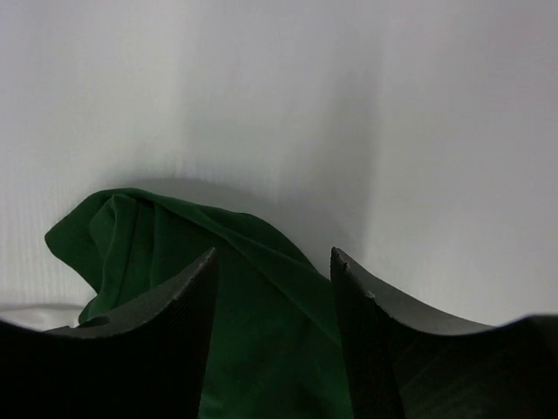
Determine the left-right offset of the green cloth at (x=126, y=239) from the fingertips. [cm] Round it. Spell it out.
eight centimetres to the left
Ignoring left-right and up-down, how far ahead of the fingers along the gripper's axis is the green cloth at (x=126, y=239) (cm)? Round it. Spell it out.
three centimetres
